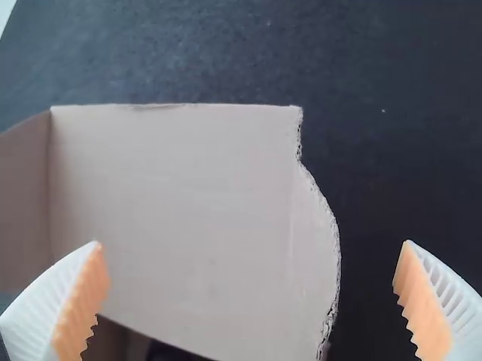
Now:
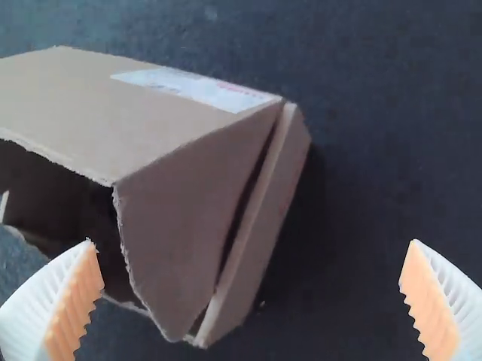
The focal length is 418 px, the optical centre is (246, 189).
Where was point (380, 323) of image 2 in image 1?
out of view
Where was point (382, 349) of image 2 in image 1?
out of view
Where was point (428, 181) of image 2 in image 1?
out of view
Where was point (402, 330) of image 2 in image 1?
out of view
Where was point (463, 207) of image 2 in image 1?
out of view
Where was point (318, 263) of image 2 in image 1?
out of view
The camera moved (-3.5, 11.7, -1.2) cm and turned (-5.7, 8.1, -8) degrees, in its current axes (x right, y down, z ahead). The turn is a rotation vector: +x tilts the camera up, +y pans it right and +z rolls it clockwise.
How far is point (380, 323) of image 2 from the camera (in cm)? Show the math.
Match in image 1: out of view, so can't triangulate
Depth by eye ≈ 25.8 cm
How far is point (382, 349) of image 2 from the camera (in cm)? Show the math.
Match in image 1: out of view, so can't triangulate
Depth by eye ≈ 25.5 cm
